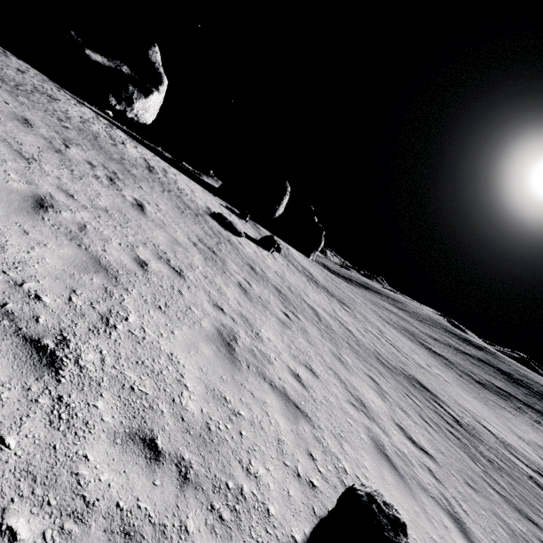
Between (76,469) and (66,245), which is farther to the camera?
(66,245)

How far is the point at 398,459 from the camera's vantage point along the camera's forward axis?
628 centimetres

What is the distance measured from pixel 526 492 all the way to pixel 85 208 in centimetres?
1694

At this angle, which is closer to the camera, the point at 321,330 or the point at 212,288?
the point at 212,288

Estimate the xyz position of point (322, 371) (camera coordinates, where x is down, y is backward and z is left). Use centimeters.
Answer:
(278, -785, -142)

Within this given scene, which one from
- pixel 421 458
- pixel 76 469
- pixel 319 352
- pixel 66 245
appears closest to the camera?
pixel 76 469

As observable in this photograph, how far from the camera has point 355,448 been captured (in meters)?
5.38

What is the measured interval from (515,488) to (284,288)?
11456 millimetres

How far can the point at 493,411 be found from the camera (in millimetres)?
22198

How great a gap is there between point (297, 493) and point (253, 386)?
1.71 m

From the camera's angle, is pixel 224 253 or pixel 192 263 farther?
pixel 224 253

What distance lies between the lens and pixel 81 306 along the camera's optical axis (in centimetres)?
367

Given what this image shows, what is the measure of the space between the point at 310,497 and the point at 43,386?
3.28 metres

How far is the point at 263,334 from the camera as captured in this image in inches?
283

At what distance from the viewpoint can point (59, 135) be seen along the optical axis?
9750mm

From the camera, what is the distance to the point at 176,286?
6.13 m

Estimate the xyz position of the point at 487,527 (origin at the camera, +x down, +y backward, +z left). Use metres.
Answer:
(5.66, -6.19, -4.77)

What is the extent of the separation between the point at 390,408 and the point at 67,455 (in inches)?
368

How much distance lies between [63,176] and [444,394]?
22.1 metres

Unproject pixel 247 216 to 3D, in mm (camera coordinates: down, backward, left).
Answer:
(-5445, -28576, 2453)

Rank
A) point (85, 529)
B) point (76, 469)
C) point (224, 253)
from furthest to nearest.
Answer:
1. point (224, 253)
2. point (76, 469)
3. point (85, 529)

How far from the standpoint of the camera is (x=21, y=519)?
5.77 ft

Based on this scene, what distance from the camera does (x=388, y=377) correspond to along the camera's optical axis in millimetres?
12842
